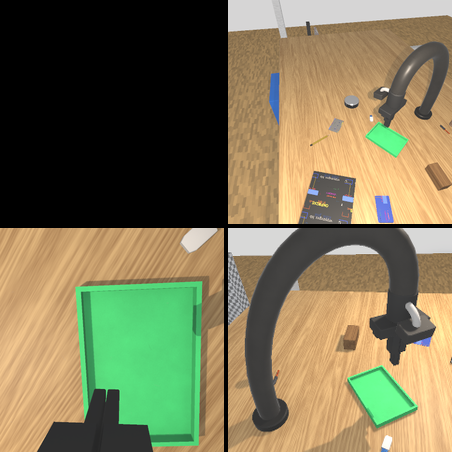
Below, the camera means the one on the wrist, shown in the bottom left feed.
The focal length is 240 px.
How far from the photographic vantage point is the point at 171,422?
0.260 m

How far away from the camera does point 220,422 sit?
262 mm

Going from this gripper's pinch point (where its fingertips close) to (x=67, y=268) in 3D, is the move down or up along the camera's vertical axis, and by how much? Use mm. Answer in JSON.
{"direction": "up", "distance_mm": 108}

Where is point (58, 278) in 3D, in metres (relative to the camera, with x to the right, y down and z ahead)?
(-0.054, -0.061, 0.241)

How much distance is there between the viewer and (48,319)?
24.8cm

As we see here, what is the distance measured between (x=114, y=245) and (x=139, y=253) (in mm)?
26

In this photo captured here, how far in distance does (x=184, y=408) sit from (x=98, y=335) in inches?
4.79

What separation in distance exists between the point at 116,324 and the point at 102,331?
0.052 ft

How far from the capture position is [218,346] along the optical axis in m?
0.247

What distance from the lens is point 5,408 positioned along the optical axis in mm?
268

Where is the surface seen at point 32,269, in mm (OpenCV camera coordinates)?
(-79, -70, 240)

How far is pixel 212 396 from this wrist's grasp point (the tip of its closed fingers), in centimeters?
16.7

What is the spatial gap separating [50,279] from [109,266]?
0.201ft

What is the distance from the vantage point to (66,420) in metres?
0.268

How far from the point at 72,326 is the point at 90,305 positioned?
2.9 centimetres

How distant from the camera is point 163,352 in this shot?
24.7 centimetres

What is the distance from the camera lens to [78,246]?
235 mm

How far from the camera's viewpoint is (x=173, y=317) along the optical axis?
0.240 metres

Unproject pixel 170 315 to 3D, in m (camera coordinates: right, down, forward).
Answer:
(0.059, -0.024, 0.240)

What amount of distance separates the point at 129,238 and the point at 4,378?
195 mm
